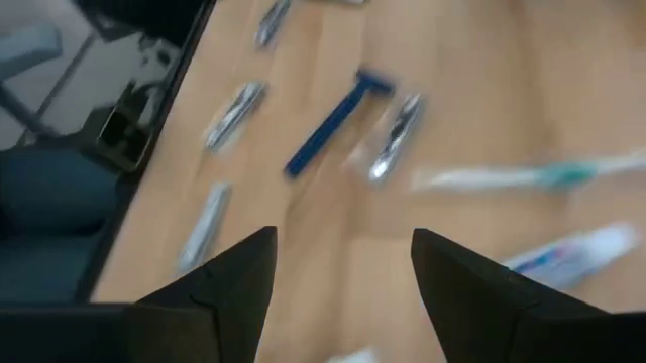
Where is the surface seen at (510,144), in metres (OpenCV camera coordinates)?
(0.133, -0.027, 0.228)

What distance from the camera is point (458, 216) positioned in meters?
0.21

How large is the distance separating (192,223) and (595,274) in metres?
0.27

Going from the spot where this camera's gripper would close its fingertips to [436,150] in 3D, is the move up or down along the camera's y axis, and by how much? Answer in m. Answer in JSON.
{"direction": "up", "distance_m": 0.043}

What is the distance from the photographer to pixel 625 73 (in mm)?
232

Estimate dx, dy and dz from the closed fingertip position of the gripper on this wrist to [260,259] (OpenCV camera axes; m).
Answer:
(-0.026, 0.001, -0.024)

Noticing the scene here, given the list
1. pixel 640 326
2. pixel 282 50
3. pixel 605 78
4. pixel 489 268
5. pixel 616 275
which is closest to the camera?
pixel 640 326

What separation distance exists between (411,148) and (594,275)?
0.13m

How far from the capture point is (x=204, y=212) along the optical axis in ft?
0.84

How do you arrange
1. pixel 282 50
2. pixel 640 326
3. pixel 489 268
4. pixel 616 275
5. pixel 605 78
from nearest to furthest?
pixel 640 326 < pixel 489 268 < pixel 616 275 < pixel 605 78 < pixel 282 50

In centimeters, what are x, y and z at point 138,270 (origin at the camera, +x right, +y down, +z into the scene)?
(-14.2, 6.8, 25.5)

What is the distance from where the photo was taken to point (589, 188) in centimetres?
20.3

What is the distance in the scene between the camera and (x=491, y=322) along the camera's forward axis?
0.214ft

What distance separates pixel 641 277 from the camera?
6.92 inches

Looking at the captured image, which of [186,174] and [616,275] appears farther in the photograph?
[186,174]

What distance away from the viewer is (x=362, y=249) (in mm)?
220

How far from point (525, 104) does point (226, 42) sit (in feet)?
0.98

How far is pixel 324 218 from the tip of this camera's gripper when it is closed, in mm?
128

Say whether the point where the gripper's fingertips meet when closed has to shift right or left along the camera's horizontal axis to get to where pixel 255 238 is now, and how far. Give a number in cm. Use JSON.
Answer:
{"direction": "left", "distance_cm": 2.9}

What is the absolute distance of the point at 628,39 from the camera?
243mm

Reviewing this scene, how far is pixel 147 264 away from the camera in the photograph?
0.26 m

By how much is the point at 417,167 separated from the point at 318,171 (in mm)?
74

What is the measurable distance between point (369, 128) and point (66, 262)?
0.28m

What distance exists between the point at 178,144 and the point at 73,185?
10.8 centimetres

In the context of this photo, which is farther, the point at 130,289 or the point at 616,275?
the point at 130,289

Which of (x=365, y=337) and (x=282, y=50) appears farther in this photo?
(x=282, y=50)

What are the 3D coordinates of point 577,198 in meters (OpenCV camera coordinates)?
(0.160, 0.009, 0.202)
